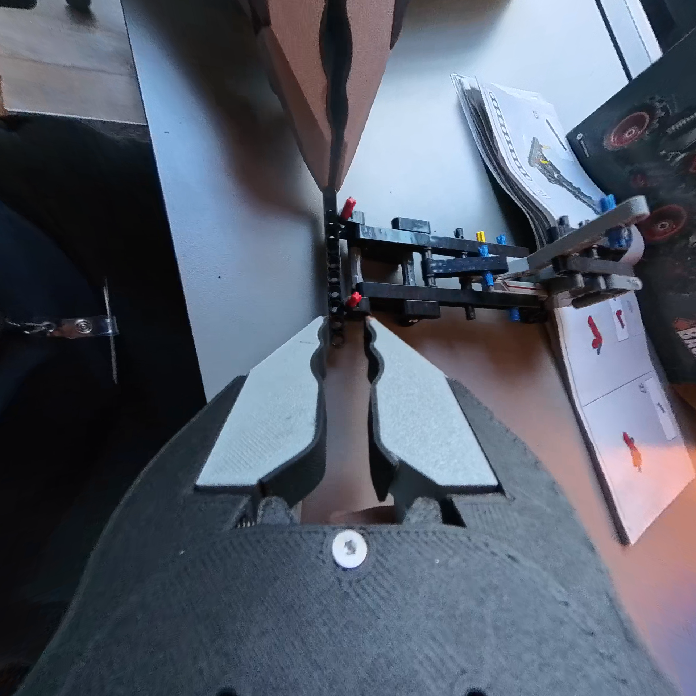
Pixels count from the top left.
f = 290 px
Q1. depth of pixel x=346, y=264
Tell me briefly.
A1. Pixel x=346, y=264 sits about 16.2cm away.

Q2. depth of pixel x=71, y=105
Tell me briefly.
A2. Pixel x=71, y=105 sits about 82.7cm away.

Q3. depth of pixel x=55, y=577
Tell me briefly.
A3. Pixel x=55, y=577 sits about 20.0cm away.

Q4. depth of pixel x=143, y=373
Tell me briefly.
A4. Pixel x=143, y=373 sits about 24.9cm away.

